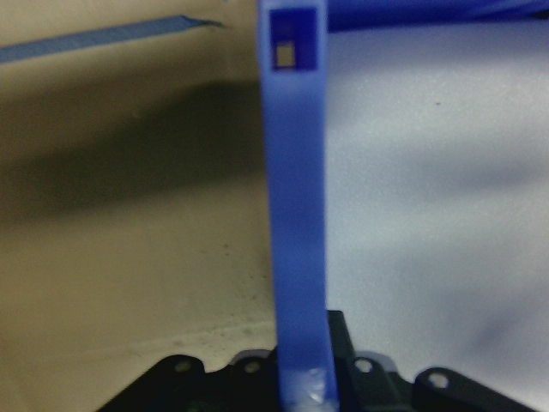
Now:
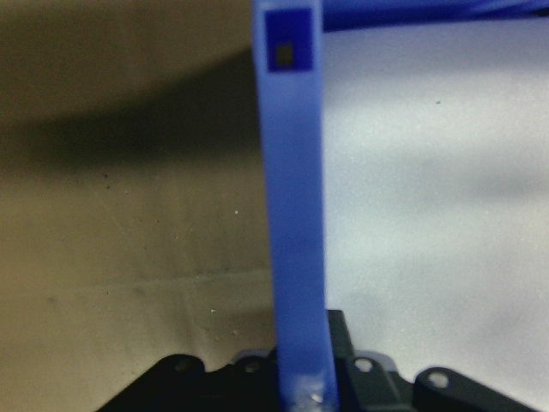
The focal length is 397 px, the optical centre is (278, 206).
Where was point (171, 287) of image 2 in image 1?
[272, 327]
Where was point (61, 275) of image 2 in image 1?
[188, 325]
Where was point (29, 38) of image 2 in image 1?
[171, 156]
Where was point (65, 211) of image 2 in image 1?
[193, 276]
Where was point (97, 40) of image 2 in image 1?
[220, 153]
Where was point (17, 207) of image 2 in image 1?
[157, 276]
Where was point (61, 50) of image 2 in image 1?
[194, 162]
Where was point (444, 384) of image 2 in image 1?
on the gripper
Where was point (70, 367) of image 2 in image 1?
hidden
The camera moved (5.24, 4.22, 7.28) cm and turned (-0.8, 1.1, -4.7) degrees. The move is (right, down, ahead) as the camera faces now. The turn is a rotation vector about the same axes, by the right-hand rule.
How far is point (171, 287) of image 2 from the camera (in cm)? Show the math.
Match in image 1: (272, 327)
Lens distortion: small
Without the rotation = (272, 327) rotated by (0.8, -1.1, 4.7) degrees = (255, 320)
Disparity in x = 255 - 171 = 84 px
Pixels from centre = 255 - 278 = -23 px
Depth = (focal length × move right - pixels from centre × move ahead) / disparity = (397 × 5.24 - (-23) × 7.28) / 84 = (2080.28 - (-167.44)) / 84 = 2247.72 / 84 = 26.8 cm
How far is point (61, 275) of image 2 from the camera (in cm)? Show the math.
Match in image 1: (188, 325)
Lens distortion: small
Without the rotation = (188, 325) rotated by (0.8, -1.1, 4.7) degrees = (171, 311)
Disparity in x = 171 - 61 = 110 px
Pixels from centre = 171 - 278 = -107 px
Depth = (focal length × move right - pixels from centre × move ahead) / disparity = (397 × 5.24 - (-107) × 7.28) / 110 = (2080.28 - (-778.96)) / 110 = 2859.24 / 110 = 26.0 cm
